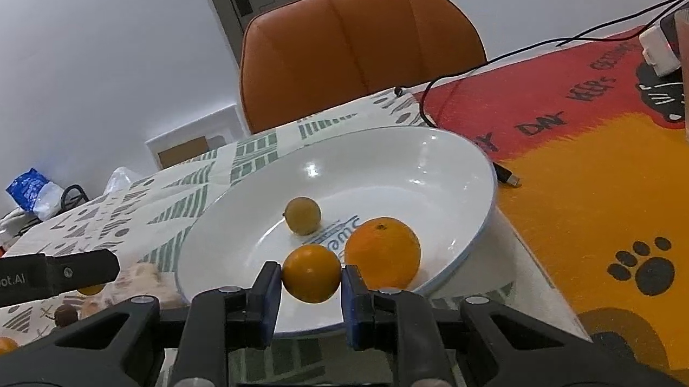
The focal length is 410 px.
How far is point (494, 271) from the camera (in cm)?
19.5
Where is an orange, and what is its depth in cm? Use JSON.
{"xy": [384, 247], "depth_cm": 20.0}
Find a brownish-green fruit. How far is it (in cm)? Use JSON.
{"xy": [300, 212], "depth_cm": 28.3}
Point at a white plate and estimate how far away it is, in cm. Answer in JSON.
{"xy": [430, 178], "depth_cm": 27.4}
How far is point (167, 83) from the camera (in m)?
1.705
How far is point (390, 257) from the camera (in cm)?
19.8
